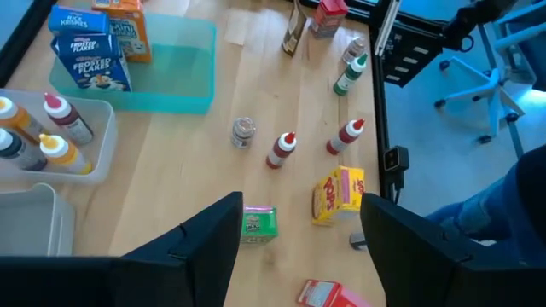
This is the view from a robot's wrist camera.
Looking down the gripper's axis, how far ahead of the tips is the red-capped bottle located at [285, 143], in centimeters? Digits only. 33.5
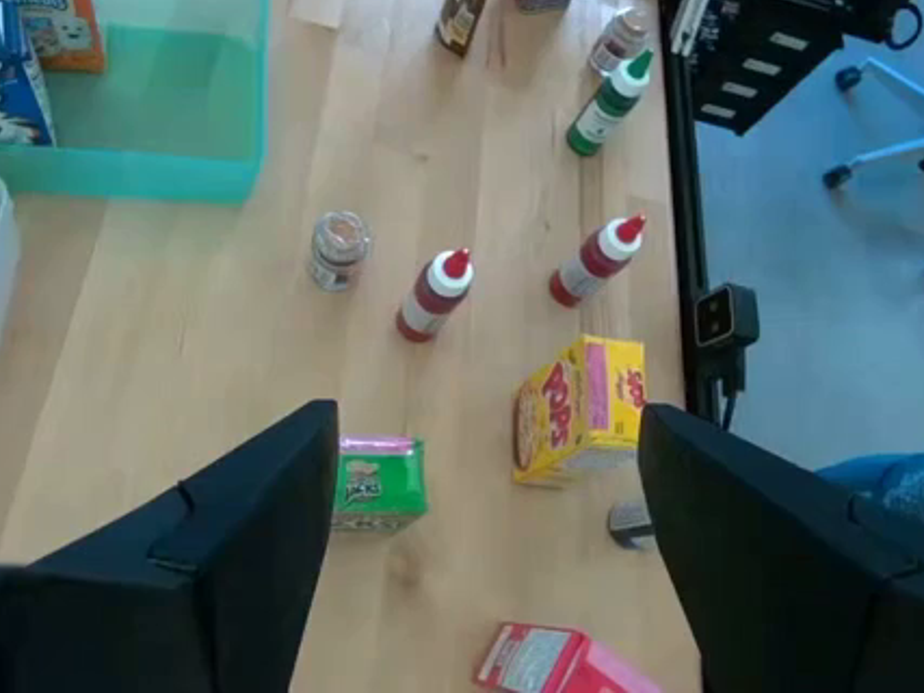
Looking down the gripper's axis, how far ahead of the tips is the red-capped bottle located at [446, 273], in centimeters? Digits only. 33.5
